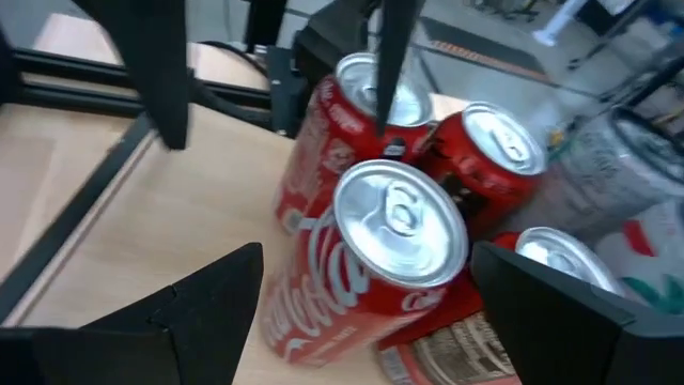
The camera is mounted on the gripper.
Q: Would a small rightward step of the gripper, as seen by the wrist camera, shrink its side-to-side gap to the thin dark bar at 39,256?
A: no
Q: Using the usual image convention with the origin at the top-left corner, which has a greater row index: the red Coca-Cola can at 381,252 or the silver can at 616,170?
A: the red Coca-Cola can
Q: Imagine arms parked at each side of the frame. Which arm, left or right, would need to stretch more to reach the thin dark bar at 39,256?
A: right
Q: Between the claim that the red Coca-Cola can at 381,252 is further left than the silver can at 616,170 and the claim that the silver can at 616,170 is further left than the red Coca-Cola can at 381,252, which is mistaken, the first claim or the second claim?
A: the second claim
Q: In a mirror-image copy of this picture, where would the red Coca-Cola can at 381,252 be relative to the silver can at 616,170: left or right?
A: right
